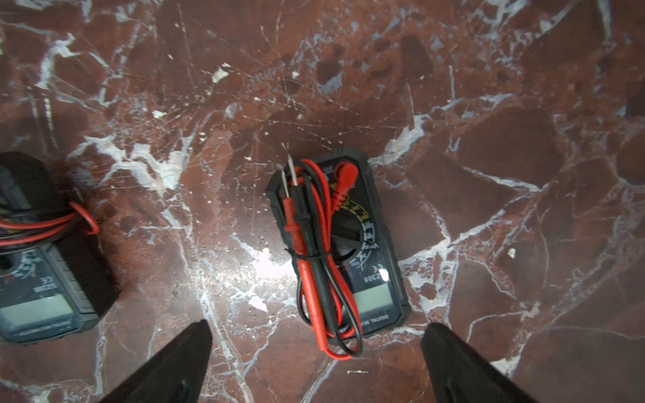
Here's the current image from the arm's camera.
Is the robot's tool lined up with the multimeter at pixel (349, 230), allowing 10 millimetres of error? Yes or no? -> no
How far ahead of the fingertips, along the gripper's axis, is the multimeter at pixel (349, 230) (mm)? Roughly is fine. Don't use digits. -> fifty-seven millimetres
